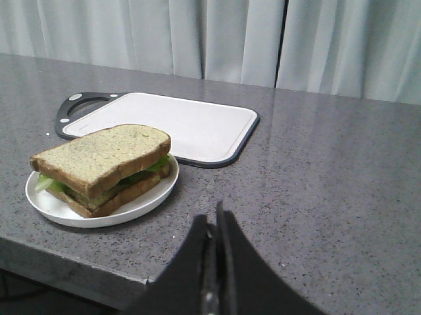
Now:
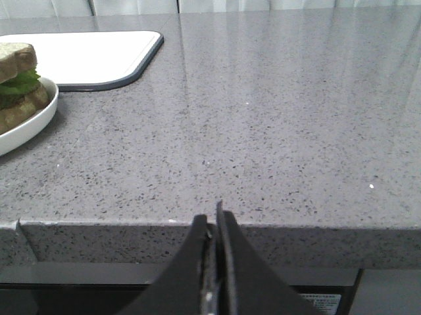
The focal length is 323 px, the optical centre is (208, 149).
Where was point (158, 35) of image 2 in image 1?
[255, 115]
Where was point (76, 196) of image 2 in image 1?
hidden
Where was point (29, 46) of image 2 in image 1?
[168, 138]
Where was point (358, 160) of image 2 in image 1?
[409, 296]
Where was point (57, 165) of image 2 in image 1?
[173, 236]
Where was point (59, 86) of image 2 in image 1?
[177, 160]
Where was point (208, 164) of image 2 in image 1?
[283, 266]
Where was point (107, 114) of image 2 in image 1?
[209, 194]
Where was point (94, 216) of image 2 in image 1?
hidden
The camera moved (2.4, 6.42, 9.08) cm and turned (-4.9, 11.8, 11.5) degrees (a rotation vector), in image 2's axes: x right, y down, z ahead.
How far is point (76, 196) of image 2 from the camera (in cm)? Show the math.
Same point in image 1: hidden, so can't triangulate
Depth ≈ 22.0 cm
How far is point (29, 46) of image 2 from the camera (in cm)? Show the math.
Same point in image 1: (168, 138)
Lens distortion: small
Without the rotation = (168, 138) rotated by (4.9, -11.8, -11.5) degrees = (93, 125)
Disparity in y = 125 - 46 = 79 px
Pixels from centre = 125 - 149 = -24 px
Depth = (focal length × move down - pixels from centre × move ahead) / disparity = (323 × 6.42 - (-24) × 9.08) / 79 = (2073.66 - (-217.92)) / 79 = 2291.58 / 79 = 29.0 cm
